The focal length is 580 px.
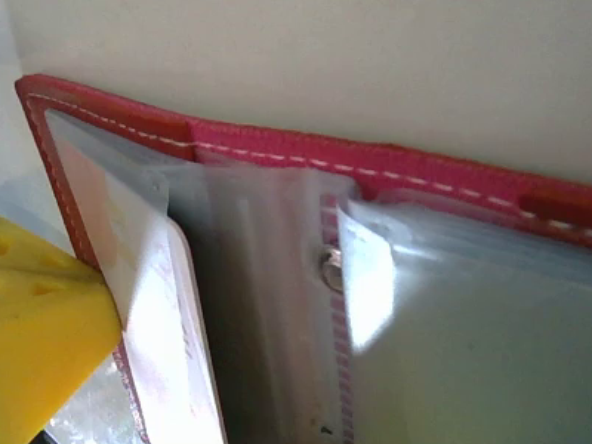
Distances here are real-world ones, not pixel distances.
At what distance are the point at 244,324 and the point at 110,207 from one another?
30mm

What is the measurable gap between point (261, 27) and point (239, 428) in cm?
6.7

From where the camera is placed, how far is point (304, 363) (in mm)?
77

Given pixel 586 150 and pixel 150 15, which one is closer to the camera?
pixel 586 150

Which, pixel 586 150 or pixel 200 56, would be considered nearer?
pixel 586 150

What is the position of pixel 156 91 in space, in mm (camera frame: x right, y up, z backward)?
(-20, 18, -83)

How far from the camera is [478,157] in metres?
0.052

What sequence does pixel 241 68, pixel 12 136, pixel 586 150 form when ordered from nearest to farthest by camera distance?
pixel 586 150
pixel 241 68
pixel 12 136

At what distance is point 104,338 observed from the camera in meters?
0.122

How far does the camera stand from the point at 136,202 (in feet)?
0.272

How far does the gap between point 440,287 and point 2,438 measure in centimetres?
9.3

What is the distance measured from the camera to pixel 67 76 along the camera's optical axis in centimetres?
9.8

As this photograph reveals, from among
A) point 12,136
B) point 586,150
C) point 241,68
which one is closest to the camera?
point 586,150

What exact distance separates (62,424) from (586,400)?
0.241 meters

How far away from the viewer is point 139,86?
0.085 meters

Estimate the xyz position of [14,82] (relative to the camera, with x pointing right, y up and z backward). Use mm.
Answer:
(-53, 26, -110)

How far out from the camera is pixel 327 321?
0.070m

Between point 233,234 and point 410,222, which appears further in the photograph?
point 233,234

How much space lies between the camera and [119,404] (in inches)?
6.63

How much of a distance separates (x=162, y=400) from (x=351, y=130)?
7.5 cm

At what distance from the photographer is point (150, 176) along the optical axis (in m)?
0.081

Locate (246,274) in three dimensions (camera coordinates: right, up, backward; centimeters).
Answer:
(-0.7, -0.7, -7.8)

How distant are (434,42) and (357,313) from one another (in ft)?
0.095
